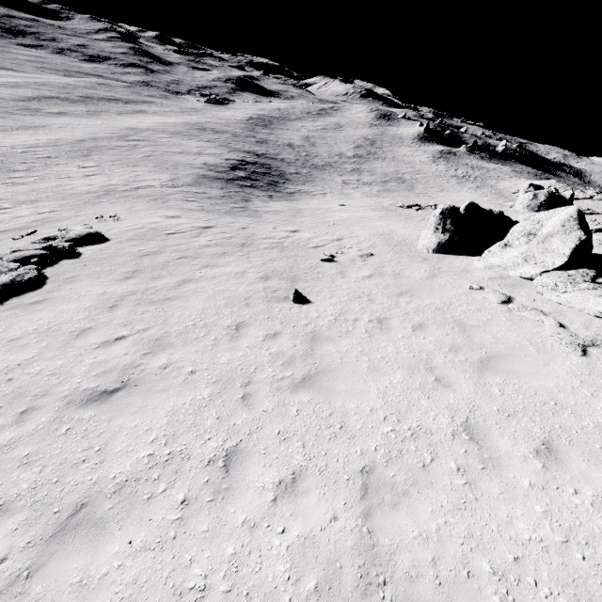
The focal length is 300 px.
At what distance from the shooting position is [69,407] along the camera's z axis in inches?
233

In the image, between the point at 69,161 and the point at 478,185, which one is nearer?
the point at 69,161

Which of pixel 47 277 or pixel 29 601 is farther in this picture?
pixel 47 277

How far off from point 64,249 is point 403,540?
15.8 metres

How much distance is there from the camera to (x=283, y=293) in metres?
10.8

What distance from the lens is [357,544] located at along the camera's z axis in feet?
12.7

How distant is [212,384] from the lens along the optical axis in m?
6.58

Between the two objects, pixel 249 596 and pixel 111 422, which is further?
pixel 111 422

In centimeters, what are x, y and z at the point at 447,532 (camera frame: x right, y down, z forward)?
(193, 306, 397)

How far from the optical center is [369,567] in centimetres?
366

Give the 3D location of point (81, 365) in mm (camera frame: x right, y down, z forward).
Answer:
(-5136, 1507, 7039)

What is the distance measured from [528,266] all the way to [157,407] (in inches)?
537

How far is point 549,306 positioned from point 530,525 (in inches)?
304

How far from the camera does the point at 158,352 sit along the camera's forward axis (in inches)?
297

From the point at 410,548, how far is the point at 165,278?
35.5 feet

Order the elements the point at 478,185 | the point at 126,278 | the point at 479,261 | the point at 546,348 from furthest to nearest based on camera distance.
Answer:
the point at 478,185 → the point at 479,261 → the point at 126,278 → the point at 546,348

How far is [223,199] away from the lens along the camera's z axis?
2602 centimetres

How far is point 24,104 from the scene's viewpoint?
197 feet

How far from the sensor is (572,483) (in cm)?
446

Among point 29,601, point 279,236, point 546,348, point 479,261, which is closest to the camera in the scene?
point 29,601

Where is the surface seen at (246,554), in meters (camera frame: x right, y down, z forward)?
(-0.68, 3.20, 3.80)

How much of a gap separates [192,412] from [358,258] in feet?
36.3

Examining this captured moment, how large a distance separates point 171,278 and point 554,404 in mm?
11707
